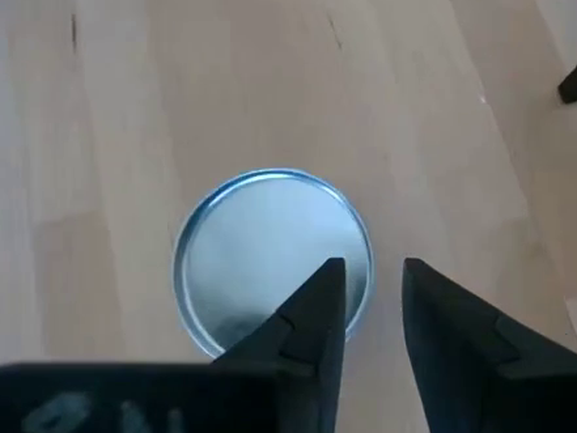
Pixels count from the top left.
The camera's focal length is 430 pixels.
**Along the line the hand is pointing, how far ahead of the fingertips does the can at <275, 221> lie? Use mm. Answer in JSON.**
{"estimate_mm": 38}

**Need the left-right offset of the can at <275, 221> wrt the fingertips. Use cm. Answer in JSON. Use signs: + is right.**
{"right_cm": -3.0}

